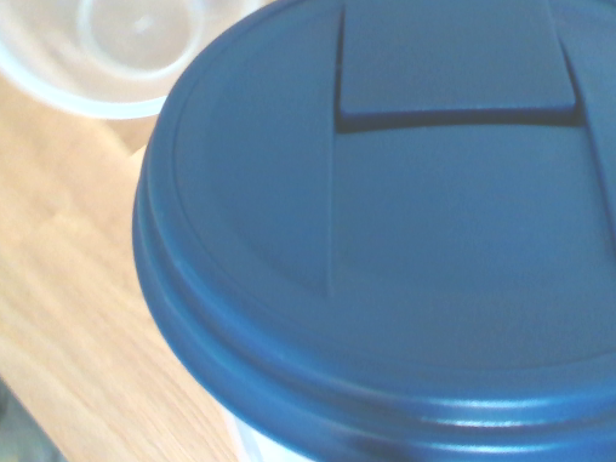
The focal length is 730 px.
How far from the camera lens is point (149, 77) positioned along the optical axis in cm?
46.8

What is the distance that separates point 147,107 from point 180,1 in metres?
0.086

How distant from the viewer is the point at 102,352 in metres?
0.462

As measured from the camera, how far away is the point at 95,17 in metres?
0.474

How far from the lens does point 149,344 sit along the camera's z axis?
460 millimetres

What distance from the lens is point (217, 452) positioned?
46.0 cm

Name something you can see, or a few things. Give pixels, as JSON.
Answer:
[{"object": "dark blue lid", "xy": [445, 281]}]

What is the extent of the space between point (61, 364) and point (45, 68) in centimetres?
18.2

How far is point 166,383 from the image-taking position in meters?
0.459

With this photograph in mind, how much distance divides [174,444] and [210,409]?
0.030m

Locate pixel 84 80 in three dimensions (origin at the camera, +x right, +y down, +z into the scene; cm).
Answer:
(-13.8, -9.3, 45.2)

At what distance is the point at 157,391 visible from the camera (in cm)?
45.9

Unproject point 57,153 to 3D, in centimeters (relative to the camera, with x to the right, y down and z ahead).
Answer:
(-16.1, -5.0, 47.1)

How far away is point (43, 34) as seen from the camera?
0.448 m

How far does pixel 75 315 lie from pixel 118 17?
193 mm
